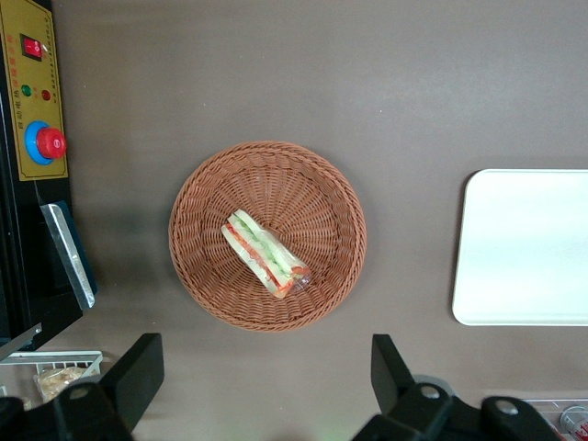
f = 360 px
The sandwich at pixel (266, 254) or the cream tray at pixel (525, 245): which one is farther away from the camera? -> the cream tray
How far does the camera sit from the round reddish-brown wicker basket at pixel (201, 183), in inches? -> approx. 20.5 in
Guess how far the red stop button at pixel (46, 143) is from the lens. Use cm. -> approx. 47.7 cm
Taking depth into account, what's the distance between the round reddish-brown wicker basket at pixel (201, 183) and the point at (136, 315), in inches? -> approx. 10.9 in
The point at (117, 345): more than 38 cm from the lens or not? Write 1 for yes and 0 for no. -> 1
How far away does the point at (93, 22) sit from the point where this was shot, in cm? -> approx. 51.5 cm
